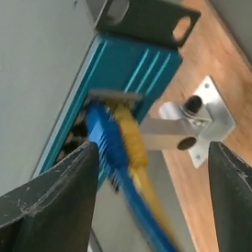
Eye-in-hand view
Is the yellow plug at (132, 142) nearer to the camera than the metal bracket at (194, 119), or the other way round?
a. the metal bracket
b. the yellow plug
b. the yellow plug
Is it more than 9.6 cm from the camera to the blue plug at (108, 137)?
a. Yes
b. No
a. Yes
